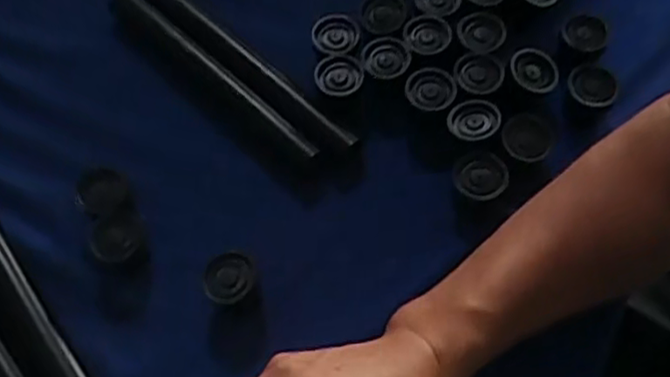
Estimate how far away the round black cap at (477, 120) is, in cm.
46.9
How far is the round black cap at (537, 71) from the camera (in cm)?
48.7
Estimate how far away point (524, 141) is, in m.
0.462
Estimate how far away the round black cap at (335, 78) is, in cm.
49.6
